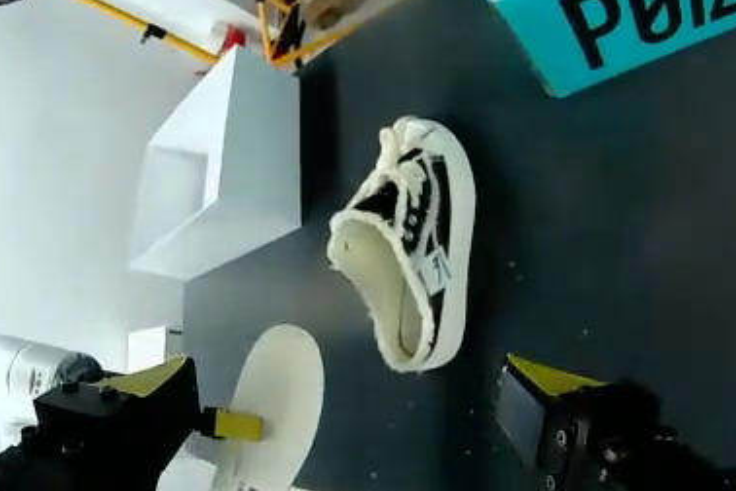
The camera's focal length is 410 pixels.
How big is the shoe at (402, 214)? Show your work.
Physical size ≈ 25.3 cm
Endpoints: (390, 366), (410, 115)
Apparent size = √((410 - 390)² + (366 - 115)²) = 252 px
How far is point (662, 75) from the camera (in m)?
0.28
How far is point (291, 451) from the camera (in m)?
0.29
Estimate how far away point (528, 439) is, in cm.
8.6
